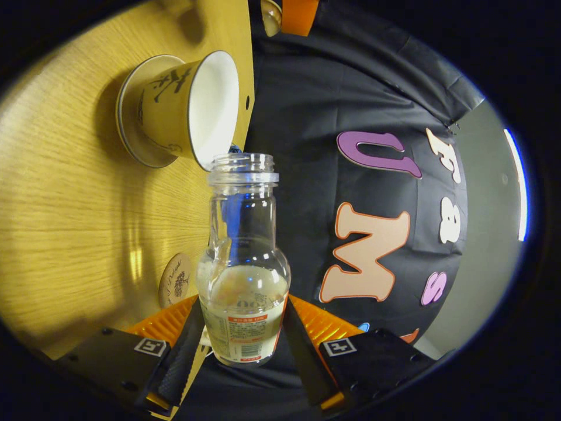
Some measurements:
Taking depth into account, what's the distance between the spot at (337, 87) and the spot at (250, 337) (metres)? 1.008
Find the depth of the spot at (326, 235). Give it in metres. 0.594
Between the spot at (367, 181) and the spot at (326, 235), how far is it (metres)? 0.275
